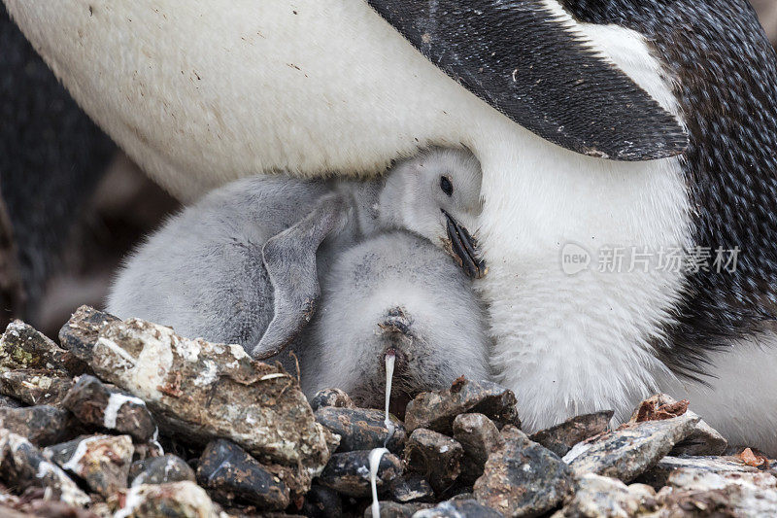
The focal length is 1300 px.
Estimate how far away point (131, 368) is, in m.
0.458
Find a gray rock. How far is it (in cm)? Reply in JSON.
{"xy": [209, 392], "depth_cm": 45.8}
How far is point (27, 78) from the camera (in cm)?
72.8
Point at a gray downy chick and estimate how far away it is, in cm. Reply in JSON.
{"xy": [282, 248], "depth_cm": 57.8}
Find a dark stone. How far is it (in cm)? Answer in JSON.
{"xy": [629, 447], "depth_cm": 48.2}
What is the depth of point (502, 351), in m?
0.582
